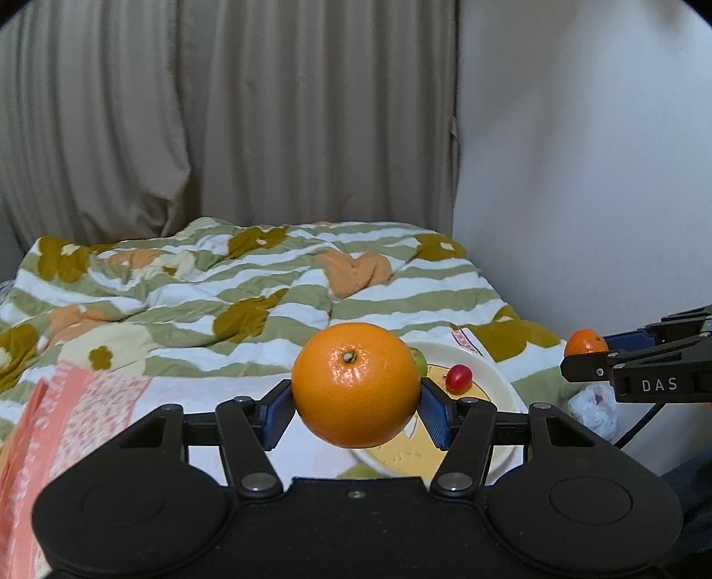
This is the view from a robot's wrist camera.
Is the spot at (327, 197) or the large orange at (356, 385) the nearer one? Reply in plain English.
For the spot at (327, 197) versus the large orange at (356, 385), closer to the camera is the large orange at (356, 385).
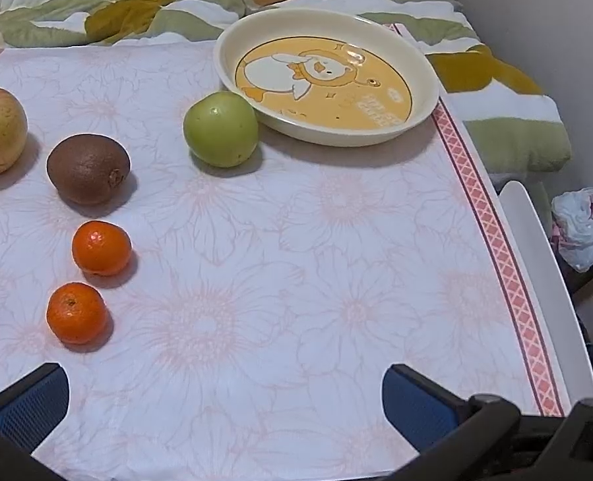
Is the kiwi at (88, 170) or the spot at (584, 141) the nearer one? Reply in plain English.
For the kiwi at (88, 170) versus the spot at (584, 141), closer to the camera is the kiwi at (88, 170).
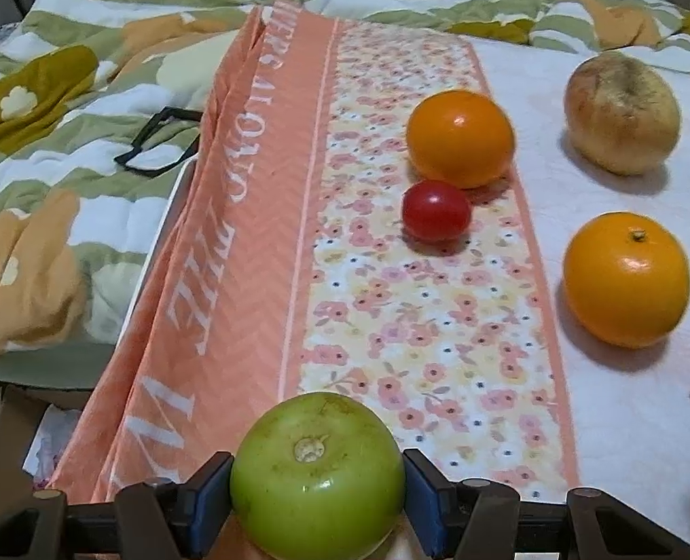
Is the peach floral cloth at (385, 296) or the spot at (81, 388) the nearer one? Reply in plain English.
For the peach floral cloth at (385, 296) versus the spot at (81, 388), closer to the camera is the peach floral cloth at (385, 296).
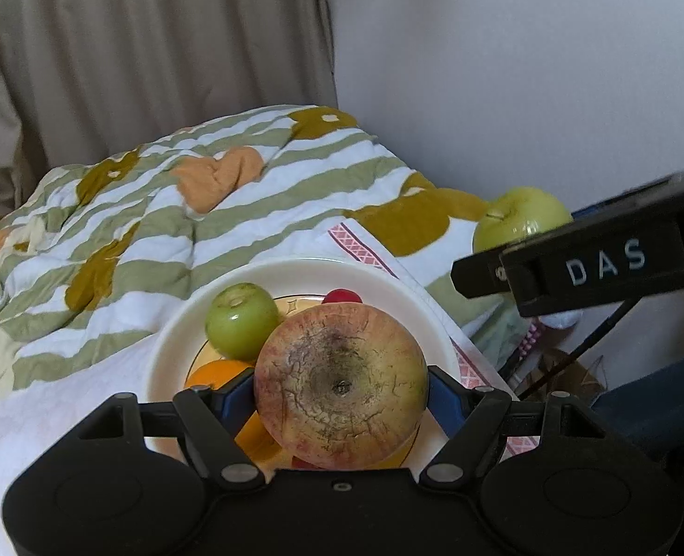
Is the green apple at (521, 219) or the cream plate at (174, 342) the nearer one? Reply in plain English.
For the green apple at (521, 219) versus the cream plate at (174, 342), closer to the camera is the green apple.
